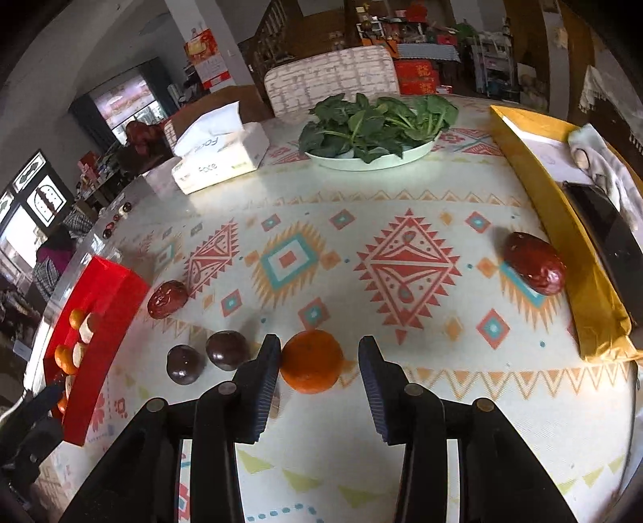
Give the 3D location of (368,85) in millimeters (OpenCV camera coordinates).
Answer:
(151, -569, 557)

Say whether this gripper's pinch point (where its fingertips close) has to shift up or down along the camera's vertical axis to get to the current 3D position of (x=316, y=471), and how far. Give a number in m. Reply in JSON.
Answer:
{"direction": "down", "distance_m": 0.064}

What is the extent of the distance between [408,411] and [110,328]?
275 mm

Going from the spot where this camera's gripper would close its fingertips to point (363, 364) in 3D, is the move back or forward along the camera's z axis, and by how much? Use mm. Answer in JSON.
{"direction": "back", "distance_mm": 27}

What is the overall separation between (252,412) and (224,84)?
2.75 metres

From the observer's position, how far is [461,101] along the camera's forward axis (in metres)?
0.32

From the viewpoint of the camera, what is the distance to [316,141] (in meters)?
0.24

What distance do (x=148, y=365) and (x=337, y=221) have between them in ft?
0.69

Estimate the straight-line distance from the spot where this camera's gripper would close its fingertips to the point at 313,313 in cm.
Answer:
3.1

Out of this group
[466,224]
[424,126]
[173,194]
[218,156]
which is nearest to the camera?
[466,224]

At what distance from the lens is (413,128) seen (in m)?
0.20

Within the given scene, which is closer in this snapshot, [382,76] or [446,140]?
[446,140]

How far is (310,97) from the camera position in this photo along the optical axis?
2.018 feet

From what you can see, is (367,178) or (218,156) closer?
(367,178)

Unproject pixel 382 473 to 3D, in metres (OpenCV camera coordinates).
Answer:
(0.032, 0.096, 0.090)

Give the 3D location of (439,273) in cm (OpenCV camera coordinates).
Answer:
(7.9, -0.3, 14.5)

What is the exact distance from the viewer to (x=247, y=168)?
12.04 inches

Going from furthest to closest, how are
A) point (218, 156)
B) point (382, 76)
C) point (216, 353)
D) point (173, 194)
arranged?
point (382, 76) → point (173, 194) → point (218, 156) → point (216, 353)

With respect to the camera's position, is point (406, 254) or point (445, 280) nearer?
point (445, 280)

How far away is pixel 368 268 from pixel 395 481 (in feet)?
0.43

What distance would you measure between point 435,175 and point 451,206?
1.99 inches

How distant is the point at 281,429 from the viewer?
118 mm

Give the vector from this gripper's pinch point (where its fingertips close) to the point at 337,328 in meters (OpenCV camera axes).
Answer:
(0.011, -0.006, 0.016)

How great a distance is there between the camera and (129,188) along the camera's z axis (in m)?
0.68

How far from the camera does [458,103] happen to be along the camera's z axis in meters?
0.32

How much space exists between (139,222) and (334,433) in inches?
19.11

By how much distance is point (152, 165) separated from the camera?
2.56 m
